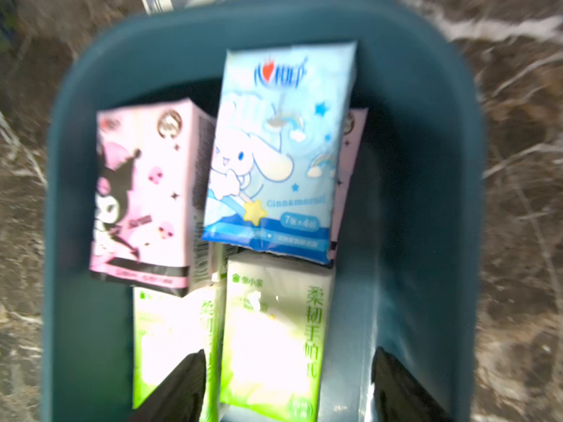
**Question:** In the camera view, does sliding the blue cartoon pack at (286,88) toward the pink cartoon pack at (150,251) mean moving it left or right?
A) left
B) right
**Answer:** A)

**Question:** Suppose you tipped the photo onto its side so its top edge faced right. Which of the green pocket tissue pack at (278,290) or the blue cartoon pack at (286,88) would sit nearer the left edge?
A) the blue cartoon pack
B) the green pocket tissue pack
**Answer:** B)

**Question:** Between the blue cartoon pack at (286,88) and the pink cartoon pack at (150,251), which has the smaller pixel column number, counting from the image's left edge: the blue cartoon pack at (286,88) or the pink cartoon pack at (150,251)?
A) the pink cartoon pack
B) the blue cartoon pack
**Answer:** A)

